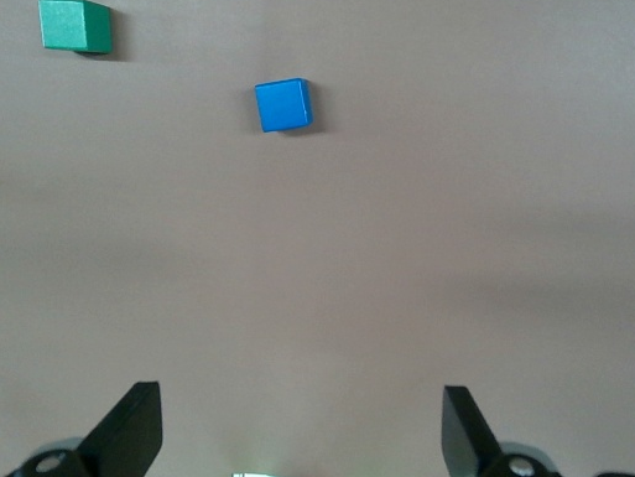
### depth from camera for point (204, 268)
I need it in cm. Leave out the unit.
61.8

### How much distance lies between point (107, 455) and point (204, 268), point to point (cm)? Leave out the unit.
50.8

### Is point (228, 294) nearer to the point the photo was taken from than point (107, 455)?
no

